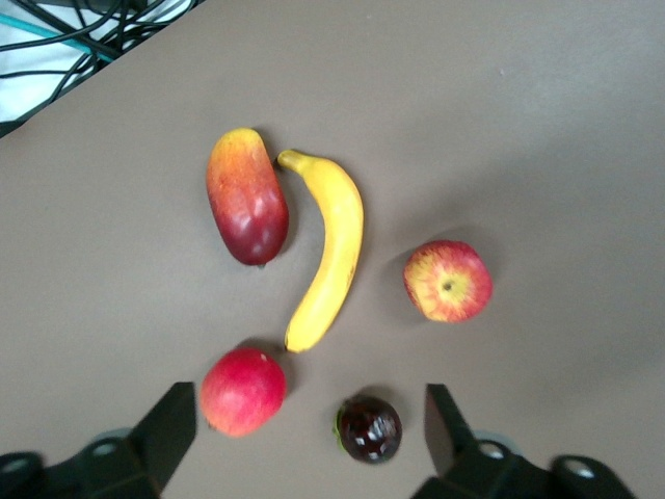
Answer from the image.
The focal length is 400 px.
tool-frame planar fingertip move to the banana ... 0.8 cm to the right, 10.1 cm up.
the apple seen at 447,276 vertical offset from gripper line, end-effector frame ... 3.0 cm up.
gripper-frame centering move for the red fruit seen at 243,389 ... 7.1 cm to the left, 7.4 cm down.
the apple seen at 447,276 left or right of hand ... Right.
